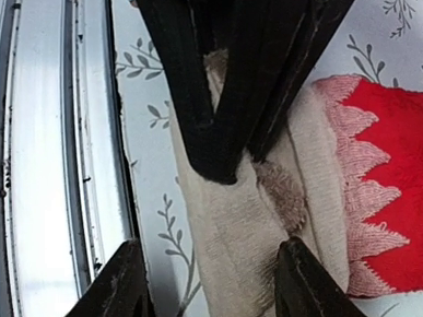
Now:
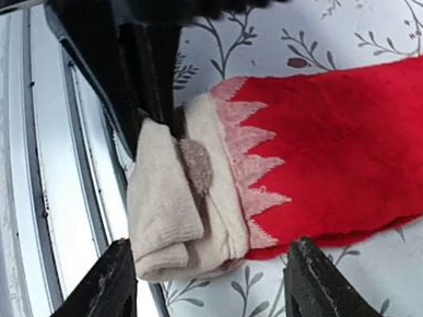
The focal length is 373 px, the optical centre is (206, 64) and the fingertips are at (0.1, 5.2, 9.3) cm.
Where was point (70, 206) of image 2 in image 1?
[43, 191]
